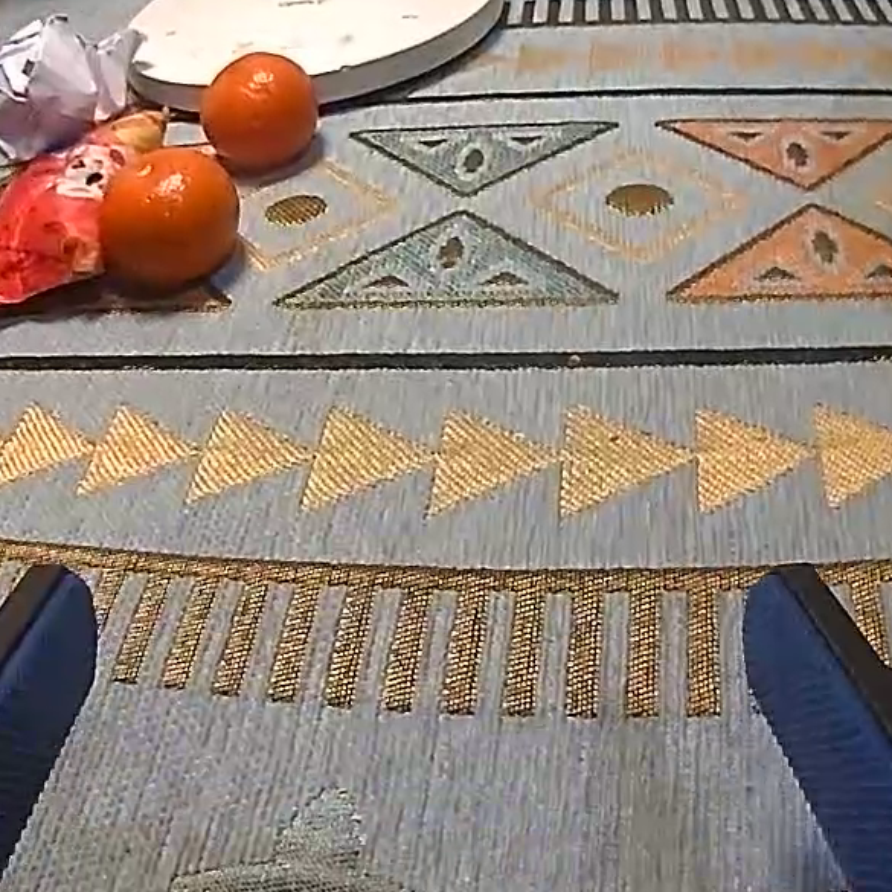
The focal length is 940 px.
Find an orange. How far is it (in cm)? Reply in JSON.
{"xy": [263, 105], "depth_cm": 28.1}
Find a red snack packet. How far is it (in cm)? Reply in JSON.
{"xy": [34, 243], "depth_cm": 25.1}
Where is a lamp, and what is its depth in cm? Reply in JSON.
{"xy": [365, 2], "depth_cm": 35.5}
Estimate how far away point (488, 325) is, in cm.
22.7
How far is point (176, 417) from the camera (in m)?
0.218
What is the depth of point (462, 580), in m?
0.173
